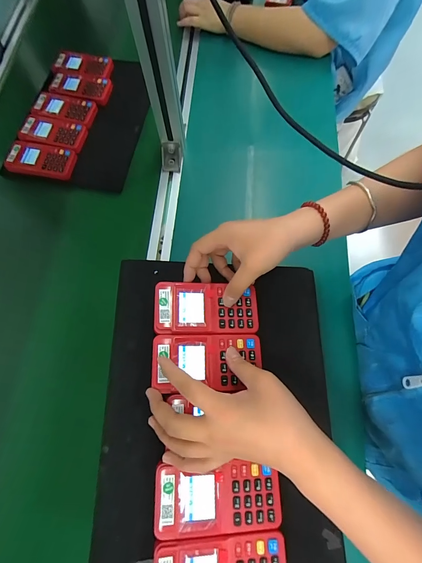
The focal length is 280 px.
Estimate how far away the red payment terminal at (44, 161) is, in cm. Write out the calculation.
Edges: (7, 155), (74, 166)
Physical size: about 12.9 cm
Apparent size = sqrt((74 - 7)^2 + (166 - 155)^2) = 68 px
Distance from the camera = focal length * physical size / apparent size = 280 * 12.9 / 68 = 53.1 cm
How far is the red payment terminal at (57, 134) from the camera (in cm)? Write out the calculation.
Edges: (22, 126), (85, 140)
Physical size: about 12.8 cm
Apparent size = sqrt((85 - 22)^2 + (140 - 126)^2) = 65 px
Distance from the camera = focal length * physical size / apparent size = 280 * 12.8 / 65 = 55.1 cm
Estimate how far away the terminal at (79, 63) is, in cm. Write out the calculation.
Edges: (55, 60), (113, 68)
Physical size: about 12.8 cm
Apparent size = sqrt((113 - 55)^2 + (68 - 60)^2) = 59 px
Distance from the camera = focal length * physical size / apparent size = 280 * 12.8 / 59 = 60.7 cm
